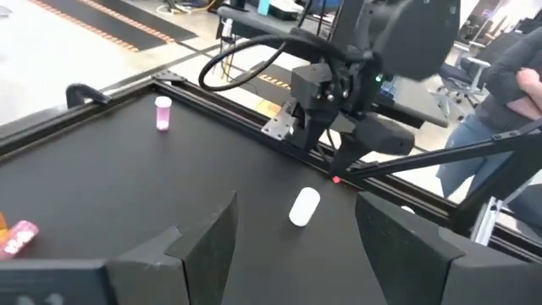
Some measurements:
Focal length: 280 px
In a left-right flipped copy of this picture, which side would the white cap @ (163, 102) be on relative to the white bottle @ (307, 200), right or left? Answer: right
Would sliding the white bottle @ (307, 200) a little rightward in the image bring it nearer to the white cap @ (163, 102)? Answer: no
